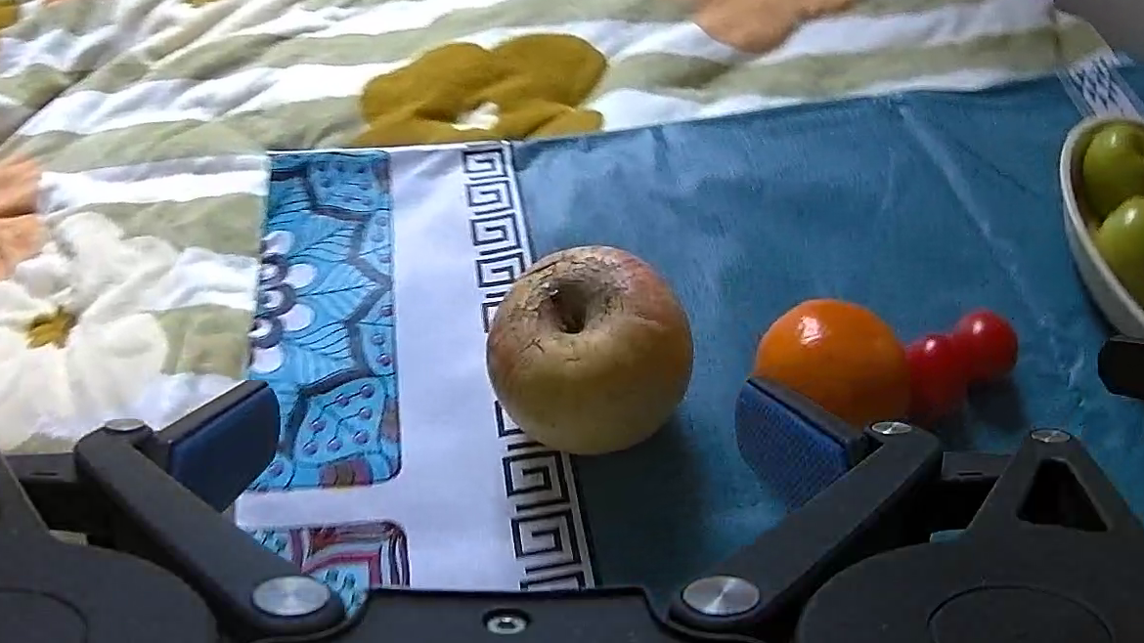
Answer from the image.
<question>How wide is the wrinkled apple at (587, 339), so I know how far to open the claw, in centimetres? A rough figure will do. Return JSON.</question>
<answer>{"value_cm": 7}</answer>
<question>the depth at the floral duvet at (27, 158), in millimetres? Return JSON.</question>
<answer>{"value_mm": 754}</answer>
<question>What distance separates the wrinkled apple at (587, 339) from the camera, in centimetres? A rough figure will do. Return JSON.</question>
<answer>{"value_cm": 23}</answer>
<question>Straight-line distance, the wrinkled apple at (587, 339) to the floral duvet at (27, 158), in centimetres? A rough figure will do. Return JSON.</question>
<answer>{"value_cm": 81}</answer>
